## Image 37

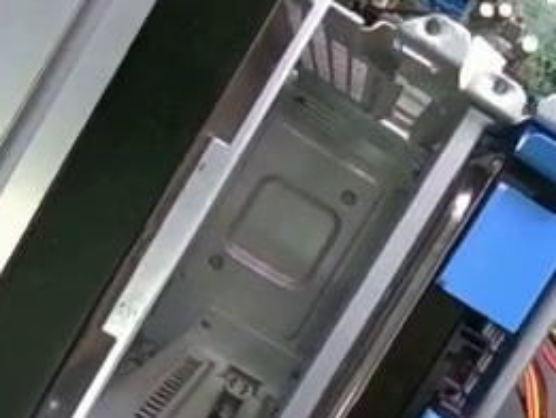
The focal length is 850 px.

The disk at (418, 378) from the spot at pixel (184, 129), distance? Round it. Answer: Around 7 cm
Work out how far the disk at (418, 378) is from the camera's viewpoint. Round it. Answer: Around 19 cm
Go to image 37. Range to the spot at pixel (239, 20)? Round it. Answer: Around 17 cm
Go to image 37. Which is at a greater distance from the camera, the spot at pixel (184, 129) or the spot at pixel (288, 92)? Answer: The spot at pixel (288, 92)
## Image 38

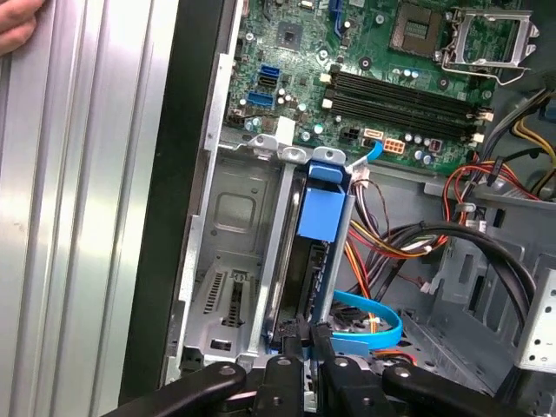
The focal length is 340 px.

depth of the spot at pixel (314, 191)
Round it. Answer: Around 18 cm
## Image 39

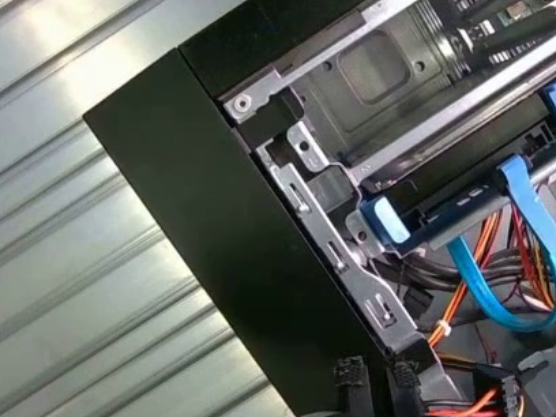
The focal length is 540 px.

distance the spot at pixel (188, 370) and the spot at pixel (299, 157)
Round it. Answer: Around 23 cm
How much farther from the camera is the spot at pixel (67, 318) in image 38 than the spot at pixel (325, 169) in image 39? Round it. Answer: 16 cm
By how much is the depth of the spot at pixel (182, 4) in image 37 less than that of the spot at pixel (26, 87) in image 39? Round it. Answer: 17 cm
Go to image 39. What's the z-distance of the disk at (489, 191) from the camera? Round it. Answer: Around 18 cm
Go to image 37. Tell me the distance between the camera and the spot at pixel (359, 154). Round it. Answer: Around 34 cm
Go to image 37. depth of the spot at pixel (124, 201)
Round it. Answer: Around 17 cm
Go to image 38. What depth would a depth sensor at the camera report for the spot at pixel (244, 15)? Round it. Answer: Around 29 cm
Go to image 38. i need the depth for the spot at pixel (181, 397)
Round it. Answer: Around 9 cm
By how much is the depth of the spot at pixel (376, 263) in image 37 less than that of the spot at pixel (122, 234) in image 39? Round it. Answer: 17 cm
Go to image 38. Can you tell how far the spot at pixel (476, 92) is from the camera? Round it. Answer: Around 32 cm
